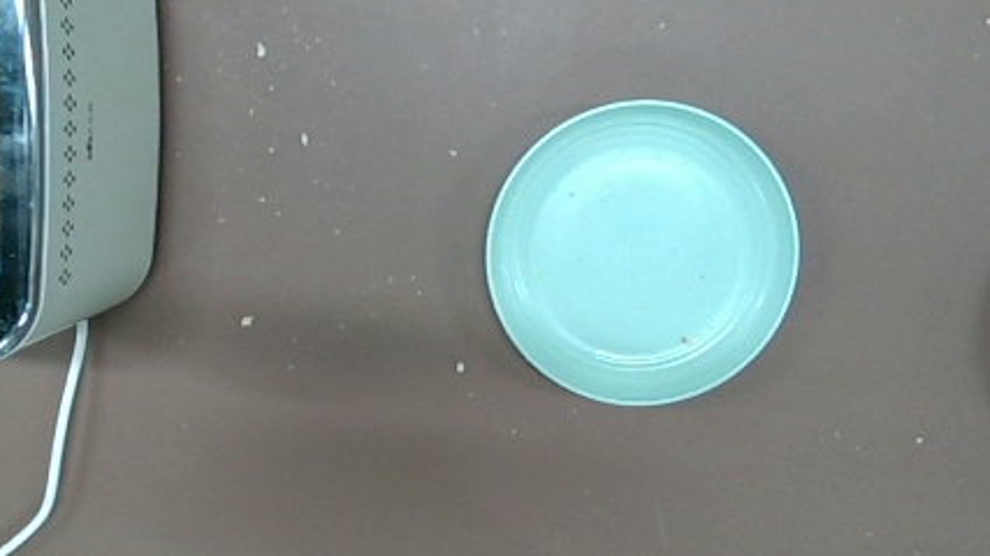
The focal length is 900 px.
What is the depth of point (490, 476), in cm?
62.4
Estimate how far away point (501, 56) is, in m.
0.58
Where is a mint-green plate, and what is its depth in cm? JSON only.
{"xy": [645, 249], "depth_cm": 58.9}
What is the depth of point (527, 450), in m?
0.62
